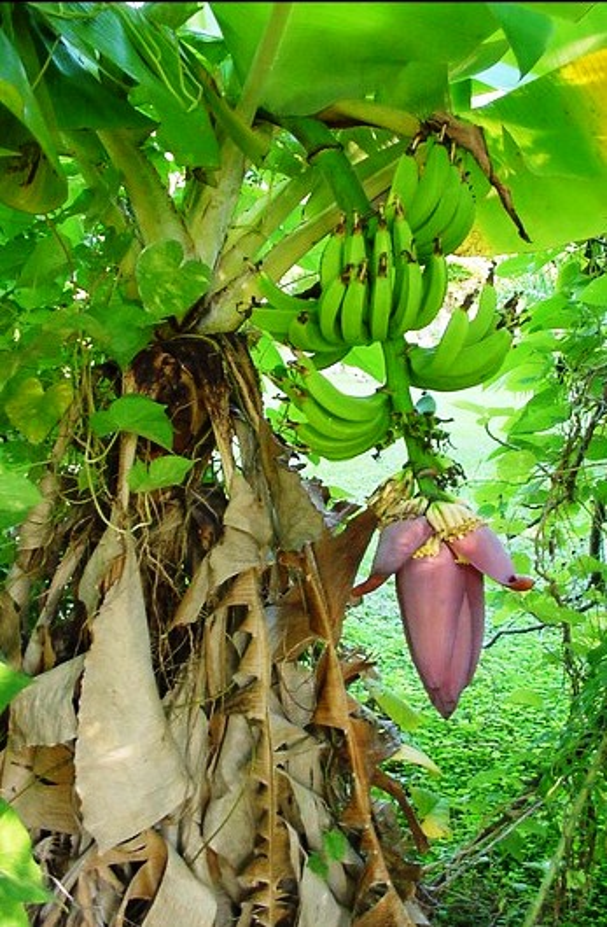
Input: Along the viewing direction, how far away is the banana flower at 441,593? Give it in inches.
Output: Close to 80.2 inches.
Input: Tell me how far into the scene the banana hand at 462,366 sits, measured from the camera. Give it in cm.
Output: 215.7 centimeters from the camera.
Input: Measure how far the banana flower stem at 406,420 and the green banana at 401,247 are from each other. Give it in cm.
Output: About 23.0 centimeters, straight-line.
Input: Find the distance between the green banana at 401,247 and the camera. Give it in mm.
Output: That's 2062 millimeters.
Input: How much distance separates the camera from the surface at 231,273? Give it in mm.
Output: The depth is 2319 millimeters.
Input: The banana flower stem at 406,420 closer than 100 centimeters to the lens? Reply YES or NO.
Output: NO.
